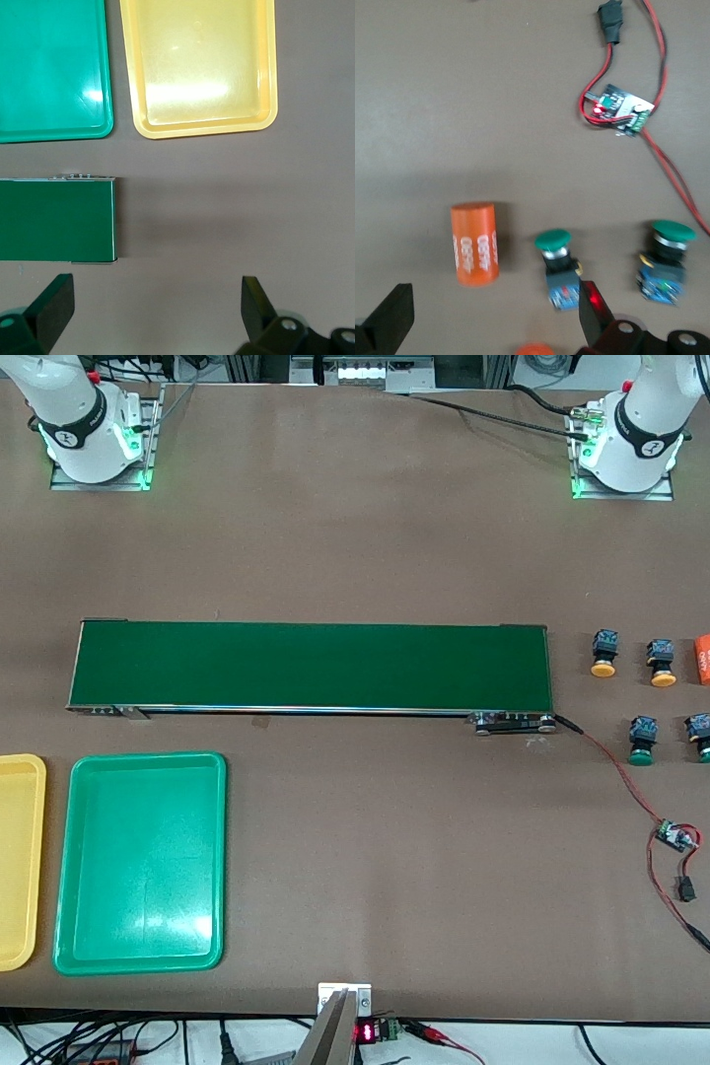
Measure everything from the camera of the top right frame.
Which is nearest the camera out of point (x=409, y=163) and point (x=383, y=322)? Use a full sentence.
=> Out of point (x=409, y=163) and point (x=383, y=322), closest to the camera is point (x=383, y=322).
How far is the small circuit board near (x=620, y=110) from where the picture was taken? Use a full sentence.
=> The estimated depth of the small circuit board near (x=620, y=110) from the camera is 288 mm.
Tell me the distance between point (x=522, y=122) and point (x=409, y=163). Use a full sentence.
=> The real-world distance between point (x=522, y=122) and point (x=409, y=163) is approximately 137 mm.
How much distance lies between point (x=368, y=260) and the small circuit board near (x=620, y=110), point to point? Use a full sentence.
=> The real-world distance between point (x=368, y=260) and the small circuit board near (x=620, y=110) is approximately 337 mm.
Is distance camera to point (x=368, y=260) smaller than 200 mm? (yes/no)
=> No.
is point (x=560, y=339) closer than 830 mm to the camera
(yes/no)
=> Yes.
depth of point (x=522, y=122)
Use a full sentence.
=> Point (x=522, y=122) has a depth from the camera of 305 mm.
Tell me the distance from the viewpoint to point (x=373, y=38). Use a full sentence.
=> In camera coordinates, point (x=373, y=38) has a depth of 305 mm.
